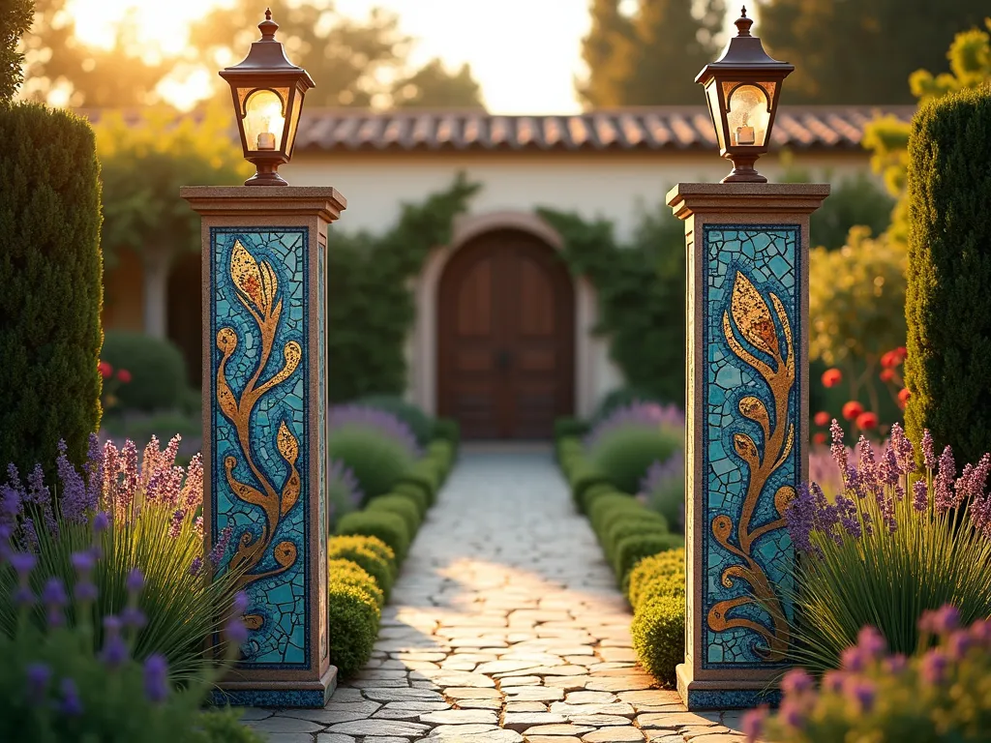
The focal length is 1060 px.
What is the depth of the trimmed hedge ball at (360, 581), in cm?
545.7
